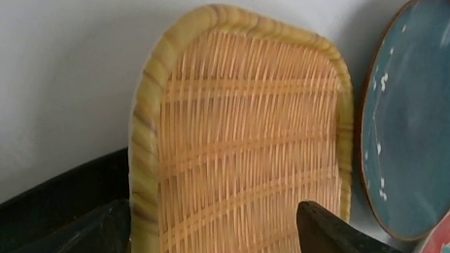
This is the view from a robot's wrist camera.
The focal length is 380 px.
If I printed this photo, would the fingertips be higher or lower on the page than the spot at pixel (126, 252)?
Higher.
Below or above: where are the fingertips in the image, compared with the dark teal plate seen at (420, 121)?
Below.
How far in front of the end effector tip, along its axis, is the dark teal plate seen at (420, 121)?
7.1 inches.
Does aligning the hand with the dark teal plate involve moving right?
Yes.
